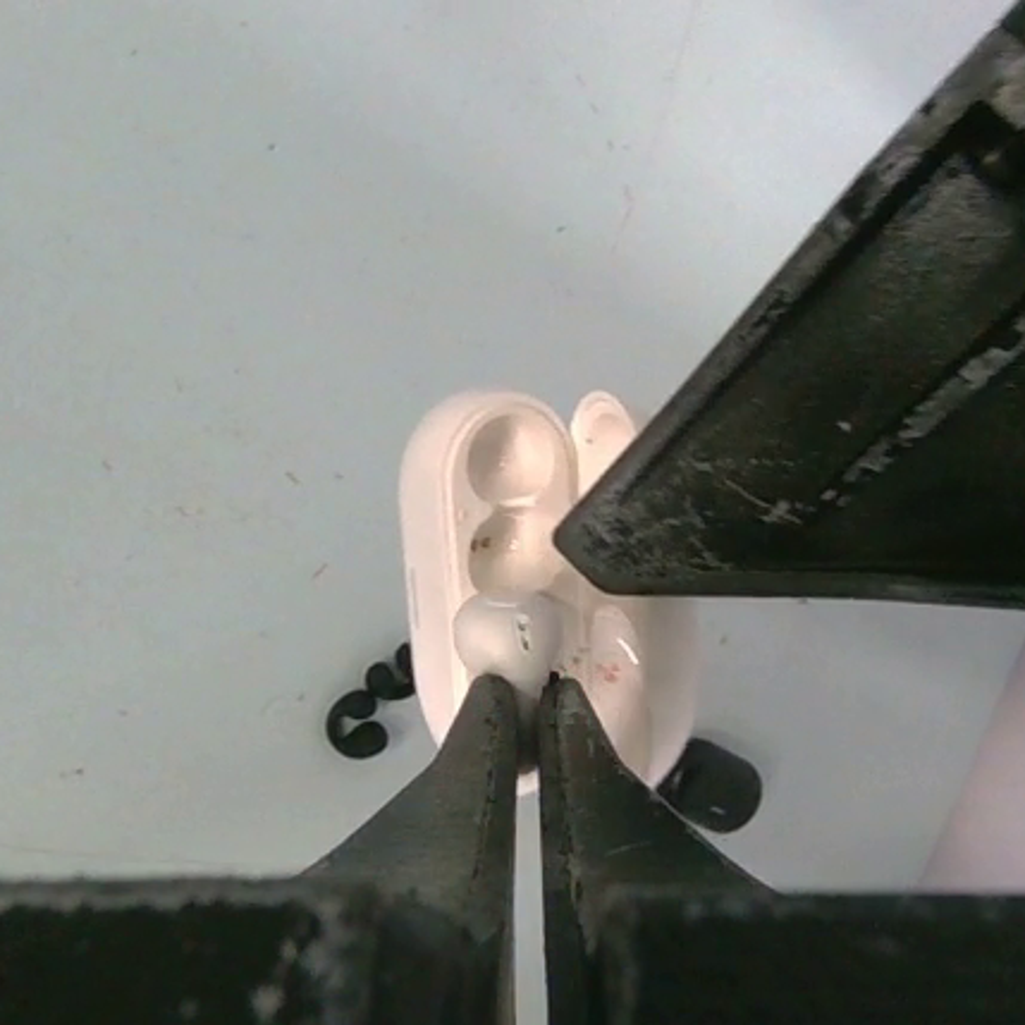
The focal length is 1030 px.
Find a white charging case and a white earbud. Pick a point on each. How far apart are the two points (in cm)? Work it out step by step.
White charging case: at (500, 467), depth ≈ 15.5 cm
White earbud: at (507, 622), depth ≈ 14.4 cm
Offset in the image plane ≈ 2.3 cm
Depth offset = 15.5 − 14.4 = 1.1 cm
Distance = √(offset in the image plane² + depth offset²) = √(2.3² + 1.1²) = 2.5 cm
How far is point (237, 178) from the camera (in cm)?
33.5
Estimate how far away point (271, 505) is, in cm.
36.9
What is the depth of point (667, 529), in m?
0.140
